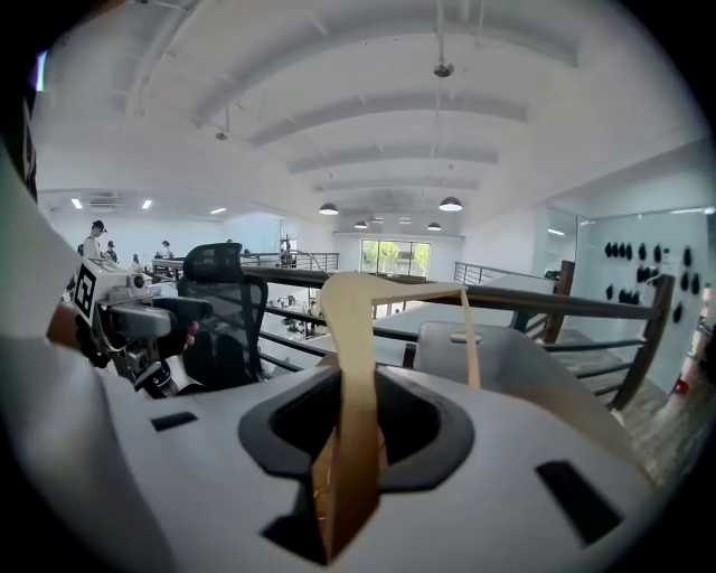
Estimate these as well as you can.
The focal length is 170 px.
Measured from the camera, point (336, 160) is 3.9m away.
From where the picture was taken, point (297, 325) is about 6.2m away.
The z-distance from the camera to point (490, 241) is 3.8m.
The range from the camera to point (426, 200) is 5.7m.
From where the picture was taken, point (341, 157) is about 3.8m away.
Along the camera's viewing axis, point (488, 302) is 0.5m out.
